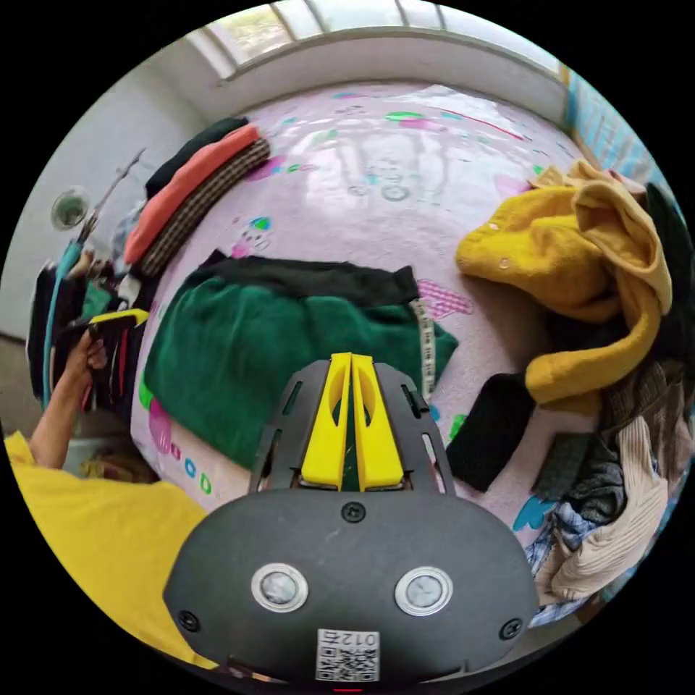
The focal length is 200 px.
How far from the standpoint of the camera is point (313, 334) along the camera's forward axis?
0.928ft

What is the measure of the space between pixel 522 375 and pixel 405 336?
0.165 meters

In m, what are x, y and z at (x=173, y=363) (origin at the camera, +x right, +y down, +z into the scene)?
(-0.357, 0.021, 0.324)

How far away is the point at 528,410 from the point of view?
223 mm

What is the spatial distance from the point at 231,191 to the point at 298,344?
0.615 meters

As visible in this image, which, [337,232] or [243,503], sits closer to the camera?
[243,503]

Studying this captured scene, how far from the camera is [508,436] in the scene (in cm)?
22.7

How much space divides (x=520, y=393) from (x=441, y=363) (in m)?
0.138

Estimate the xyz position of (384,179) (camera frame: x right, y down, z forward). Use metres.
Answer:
(0.079, -0.383, 0.350)

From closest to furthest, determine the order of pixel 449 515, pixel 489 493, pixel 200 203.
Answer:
pixel 449 515 → pixel 489 493 → pixel 200 203

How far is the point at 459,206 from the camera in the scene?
304mm

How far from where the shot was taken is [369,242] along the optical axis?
0.328 m

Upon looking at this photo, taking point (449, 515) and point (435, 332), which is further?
point (435, 332)

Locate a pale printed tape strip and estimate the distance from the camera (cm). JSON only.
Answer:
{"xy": [426, 340], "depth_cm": 24.5}

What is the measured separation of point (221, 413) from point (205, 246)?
458 millimetres

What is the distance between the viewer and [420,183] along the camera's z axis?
1.084 feet

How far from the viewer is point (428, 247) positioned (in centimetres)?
30.5

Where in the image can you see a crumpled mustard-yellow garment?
(572, 268)

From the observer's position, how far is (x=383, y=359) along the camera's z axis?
260mm
